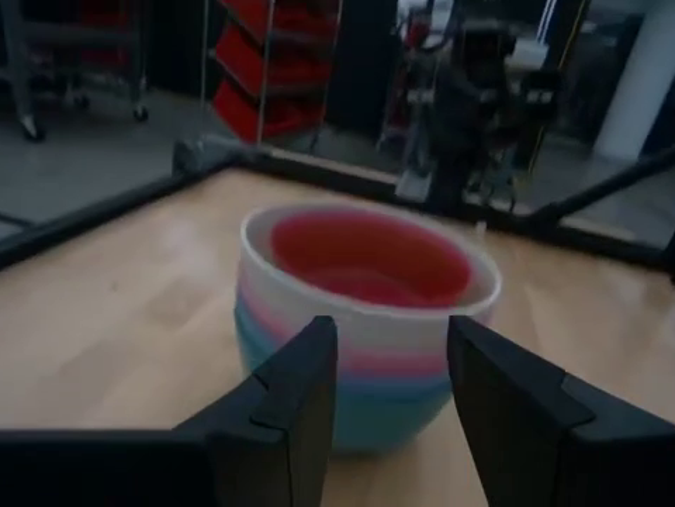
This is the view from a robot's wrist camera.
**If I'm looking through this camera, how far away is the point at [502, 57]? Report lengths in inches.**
It's about 20.5 inches away.

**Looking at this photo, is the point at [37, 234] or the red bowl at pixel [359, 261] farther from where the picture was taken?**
the point at [37, 234]

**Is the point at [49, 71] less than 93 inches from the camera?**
no

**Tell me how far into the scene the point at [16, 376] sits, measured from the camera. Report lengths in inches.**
Estimated at 11.5 inches.

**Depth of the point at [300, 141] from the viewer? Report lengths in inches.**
Approximately 156.6 inches.

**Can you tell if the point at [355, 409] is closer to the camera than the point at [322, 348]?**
no

